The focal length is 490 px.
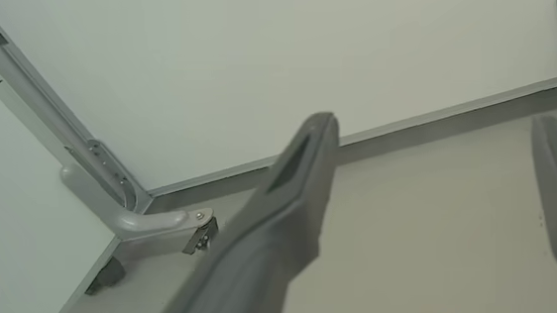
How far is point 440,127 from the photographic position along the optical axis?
3.047 feet

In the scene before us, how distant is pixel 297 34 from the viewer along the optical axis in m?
0.84

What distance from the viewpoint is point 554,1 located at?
664 millimetres

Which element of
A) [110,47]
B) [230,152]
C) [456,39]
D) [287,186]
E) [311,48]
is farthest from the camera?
[230,152]

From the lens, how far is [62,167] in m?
1.01

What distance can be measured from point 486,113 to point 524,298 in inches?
15.87

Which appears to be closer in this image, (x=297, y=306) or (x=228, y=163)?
(x=297, y=306)

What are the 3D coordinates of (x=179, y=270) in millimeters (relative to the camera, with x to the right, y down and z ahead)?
(-174, 210, 1029)

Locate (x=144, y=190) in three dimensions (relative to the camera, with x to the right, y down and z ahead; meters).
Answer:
(-0.278, 0.068, 1.184)

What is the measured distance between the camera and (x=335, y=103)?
0.90 m

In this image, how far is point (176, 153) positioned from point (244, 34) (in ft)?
1.09

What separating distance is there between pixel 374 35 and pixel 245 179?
0.46m

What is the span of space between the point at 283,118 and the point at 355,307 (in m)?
0.38

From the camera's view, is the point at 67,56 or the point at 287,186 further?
the point at 67,56

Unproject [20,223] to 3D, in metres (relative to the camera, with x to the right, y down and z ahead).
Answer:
(-0.405, 0.102, 0.940)

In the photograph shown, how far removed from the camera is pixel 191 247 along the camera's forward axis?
0.98 meters

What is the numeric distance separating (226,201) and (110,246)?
8.79 inches

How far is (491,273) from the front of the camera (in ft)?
2.10

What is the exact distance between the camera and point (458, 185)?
0.79 metres

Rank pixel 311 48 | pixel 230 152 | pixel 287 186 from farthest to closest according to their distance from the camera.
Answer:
1. pixel 230 152
2. pixel 311 48
3. pixel 287 186

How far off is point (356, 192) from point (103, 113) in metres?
0.52

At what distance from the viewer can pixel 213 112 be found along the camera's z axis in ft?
3.26
